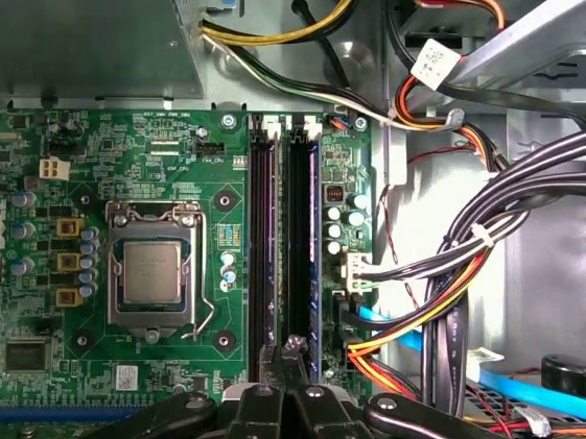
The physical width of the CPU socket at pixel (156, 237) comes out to 4.7cm.
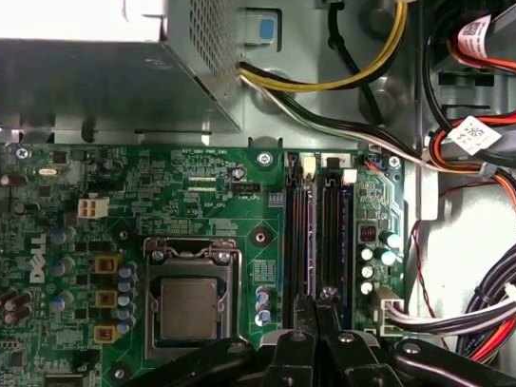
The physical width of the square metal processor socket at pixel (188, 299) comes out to 3.0cm.
